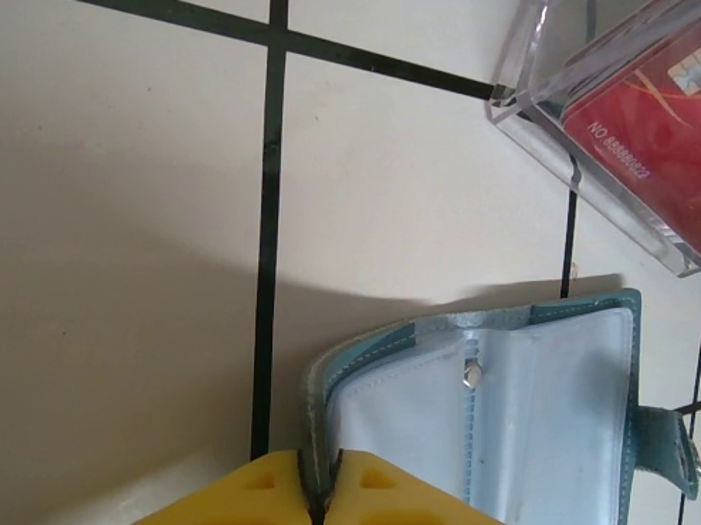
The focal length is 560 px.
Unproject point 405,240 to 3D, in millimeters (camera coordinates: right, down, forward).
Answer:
(12, -5, 128)

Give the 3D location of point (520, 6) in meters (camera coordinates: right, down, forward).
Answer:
(0.042, -0.064, 0.145)

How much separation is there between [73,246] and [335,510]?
56 mm

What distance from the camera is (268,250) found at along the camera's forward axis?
107mm

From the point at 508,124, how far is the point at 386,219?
1.85 inches

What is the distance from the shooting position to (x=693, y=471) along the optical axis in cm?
17.4

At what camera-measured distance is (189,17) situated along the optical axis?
9.4 centimetres

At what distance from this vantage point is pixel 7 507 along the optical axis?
82 millimetres

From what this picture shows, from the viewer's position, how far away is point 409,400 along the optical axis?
123 mm

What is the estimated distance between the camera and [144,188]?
0.091 m

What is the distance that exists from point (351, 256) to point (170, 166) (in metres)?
0.043

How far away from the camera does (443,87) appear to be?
13.2 centimetres

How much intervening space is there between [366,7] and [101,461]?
0.328 feet

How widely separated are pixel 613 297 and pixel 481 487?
0.250ft

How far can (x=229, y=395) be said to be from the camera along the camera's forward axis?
0.104 m

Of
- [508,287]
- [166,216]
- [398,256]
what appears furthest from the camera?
[508,287]

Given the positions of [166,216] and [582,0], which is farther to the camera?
[582,0]

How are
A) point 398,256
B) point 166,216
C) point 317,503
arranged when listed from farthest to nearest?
point 398,256 > point 166,216 > point 317,503

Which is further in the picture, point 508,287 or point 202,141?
point 508,287

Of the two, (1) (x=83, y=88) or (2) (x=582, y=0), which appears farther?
(2) (x=582, y=0)

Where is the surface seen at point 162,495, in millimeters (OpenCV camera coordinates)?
(-34, 42, 98)

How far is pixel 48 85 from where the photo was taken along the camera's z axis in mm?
81

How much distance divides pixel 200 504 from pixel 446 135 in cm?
9.7
